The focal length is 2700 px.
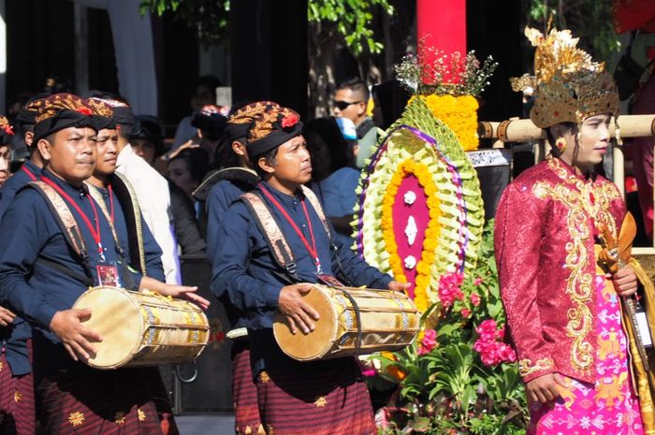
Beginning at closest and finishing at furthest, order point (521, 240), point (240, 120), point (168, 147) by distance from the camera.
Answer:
point (521, 240) → point (240, 120) → point (168, 147)

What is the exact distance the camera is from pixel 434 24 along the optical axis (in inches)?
650

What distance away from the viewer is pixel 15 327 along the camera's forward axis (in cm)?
1204

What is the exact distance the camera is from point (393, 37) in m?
29.3

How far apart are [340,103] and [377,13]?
36.9 ft

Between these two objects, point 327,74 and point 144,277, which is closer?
point 144,277

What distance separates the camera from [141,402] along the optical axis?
11176 mm

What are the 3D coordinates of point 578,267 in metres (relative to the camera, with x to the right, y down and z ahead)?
(0.96, 0.19, 10.35)

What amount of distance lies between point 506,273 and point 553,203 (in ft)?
1.12

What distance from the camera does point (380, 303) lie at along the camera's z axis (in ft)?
37.2

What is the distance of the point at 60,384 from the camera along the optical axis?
1090cm

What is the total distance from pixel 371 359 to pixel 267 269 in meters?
3.67

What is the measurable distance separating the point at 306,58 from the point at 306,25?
0.83 ft

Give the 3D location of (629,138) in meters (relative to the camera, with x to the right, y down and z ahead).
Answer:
(1.87, -0.49, 16.73)

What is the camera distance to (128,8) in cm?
2719

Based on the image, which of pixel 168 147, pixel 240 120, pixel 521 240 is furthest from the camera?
pixel 168 147

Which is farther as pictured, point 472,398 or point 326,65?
point 326,65

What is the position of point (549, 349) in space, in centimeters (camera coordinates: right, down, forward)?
(84, 50, 1023)

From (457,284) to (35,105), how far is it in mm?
3873

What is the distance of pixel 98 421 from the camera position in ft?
35.8

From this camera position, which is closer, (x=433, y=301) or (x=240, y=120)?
(x=240, y=120)

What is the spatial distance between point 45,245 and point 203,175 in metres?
8.11

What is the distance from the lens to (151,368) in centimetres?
1180
